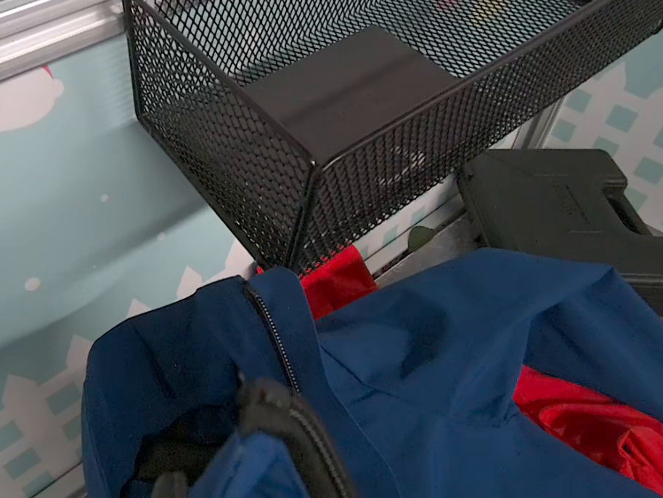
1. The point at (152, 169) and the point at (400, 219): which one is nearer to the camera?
The point at (152, 169).
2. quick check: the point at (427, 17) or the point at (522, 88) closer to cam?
The point at (522, 88).
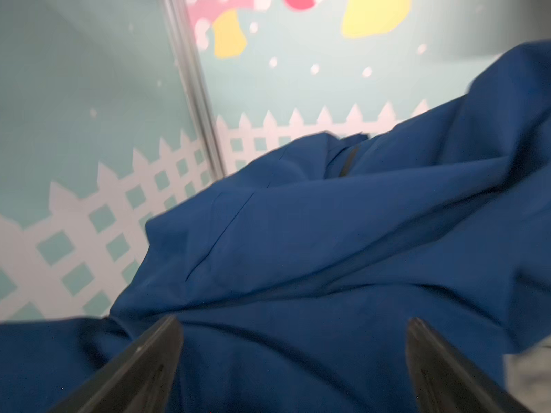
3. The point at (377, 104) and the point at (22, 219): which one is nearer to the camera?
The point at (22, 219).
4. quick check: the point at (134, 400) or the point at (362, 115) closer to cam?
The point at (134, 400).
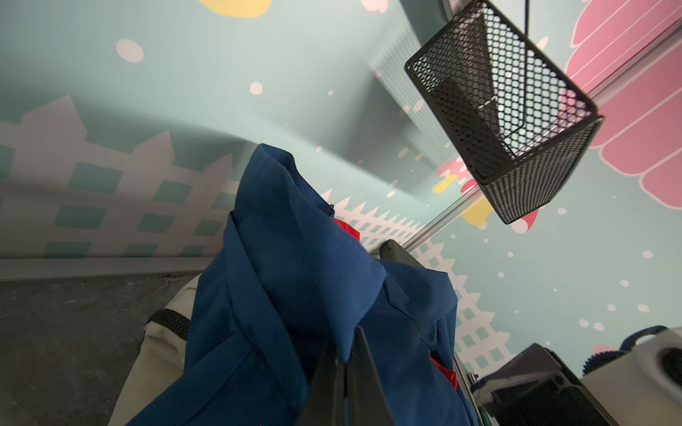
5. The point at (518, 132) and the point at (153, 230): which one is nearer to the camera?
The point at (518, 132).
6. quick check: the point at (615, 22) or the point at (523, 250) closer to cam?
The point at (615, 22).
